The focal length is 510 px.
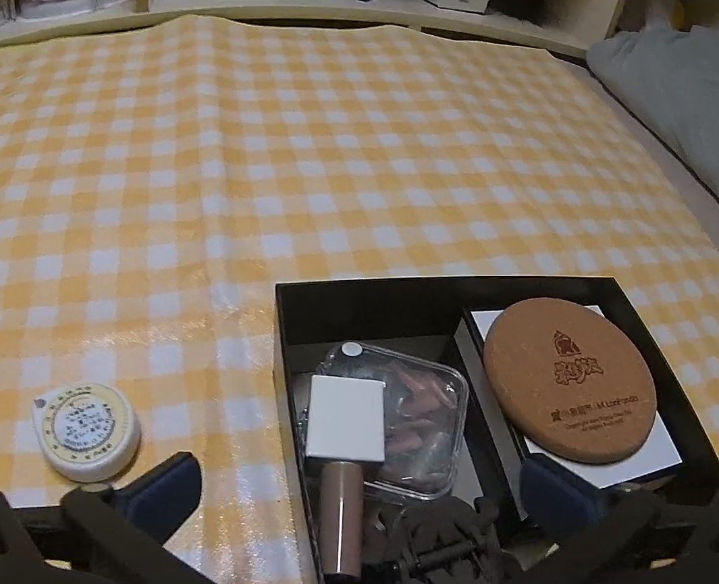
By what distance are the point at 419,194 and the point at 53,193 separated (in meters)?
0.28

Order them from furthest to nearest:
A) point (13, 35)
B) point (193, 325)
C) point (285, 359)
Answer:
point (13, 35) > point (193, 325) > point (285, 359)

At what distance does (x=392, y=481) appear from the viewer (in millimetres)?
210

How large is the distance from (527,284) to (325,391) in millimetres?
130

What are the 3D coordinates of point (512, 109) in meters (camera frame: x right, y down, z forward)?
(0.171, -0.209, 0.527)

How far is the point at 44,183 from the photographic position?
0.33 meters

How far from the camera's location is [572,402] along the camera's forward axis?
0.709 feet

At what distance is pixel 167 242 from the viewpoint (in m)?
0.32

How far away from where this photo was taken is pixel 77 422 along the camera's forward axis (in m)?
0.21

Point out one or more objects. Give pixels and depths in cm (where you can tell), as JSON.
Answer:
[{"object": "small white block", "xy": [347, 417], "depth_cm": 19.9}, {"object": "clear plastic case", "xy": [423, 409]}, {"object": "yellow-and-white checked cloth", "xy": [200, 173], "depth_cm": 36.1}, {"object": "brown tube", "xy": [343, 517], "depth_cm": 17.2}]

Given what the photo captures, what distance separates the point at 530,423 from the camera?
0.21 meters

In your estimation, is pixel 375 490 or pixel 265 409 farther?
pixel 265 409

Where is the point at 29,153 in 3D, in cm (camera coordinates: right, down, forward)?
(-27.3, -12.2, 34.5)

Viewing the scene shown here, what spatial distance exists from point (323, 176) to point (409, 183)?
0.227 feet

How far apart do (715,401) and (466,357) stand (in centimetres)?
22.4

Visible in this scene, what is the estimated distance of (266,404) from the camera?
0.848 feet

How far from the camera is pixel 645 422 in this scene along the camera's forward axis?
0.703 feet

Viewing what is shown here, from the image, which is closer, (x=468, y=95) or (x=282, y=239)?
(x=282, y=239)
